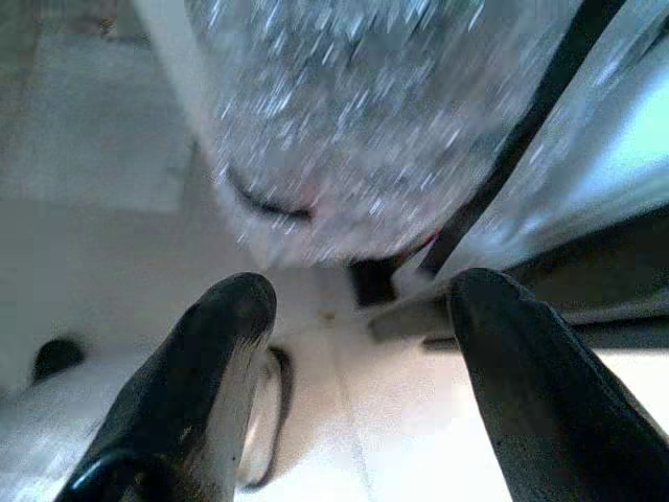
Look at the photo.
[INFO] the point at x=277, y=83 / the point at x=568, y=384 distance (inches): 4.3
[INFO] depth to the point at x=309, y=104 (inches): 5.2
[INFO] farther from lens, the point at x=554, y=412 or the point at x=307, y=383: point at x=307, y=383
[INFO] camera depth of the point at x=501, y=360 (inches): 3.1
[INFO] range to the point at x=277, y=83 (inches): 5.0
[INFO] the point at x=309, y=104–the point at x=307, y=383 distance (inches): 24.3
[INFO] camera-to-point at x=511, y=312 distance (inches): 3.1
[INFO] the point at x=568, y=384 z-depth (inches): 2.5
